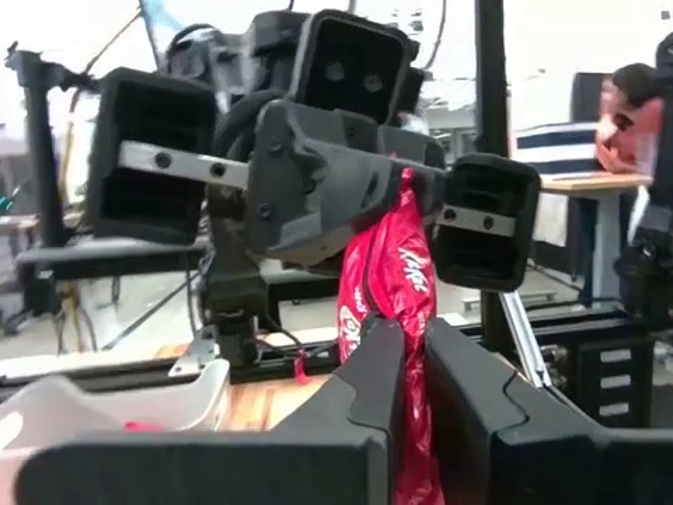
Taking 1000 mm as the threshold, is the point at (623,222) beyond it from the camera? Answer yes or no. yes
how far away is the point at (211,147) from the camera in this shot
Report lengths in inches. The camera is 7.4 in from the point at (211,147).
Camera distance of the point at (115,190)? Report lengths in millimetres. That's 180 mm.
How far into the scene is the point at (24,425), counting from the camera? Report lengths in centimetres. About 43.5 cm from the camera.
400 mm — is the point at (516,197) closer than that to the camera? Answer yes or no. yes
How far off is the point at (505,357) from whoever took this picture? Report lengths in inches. Looks like 23.7 in.
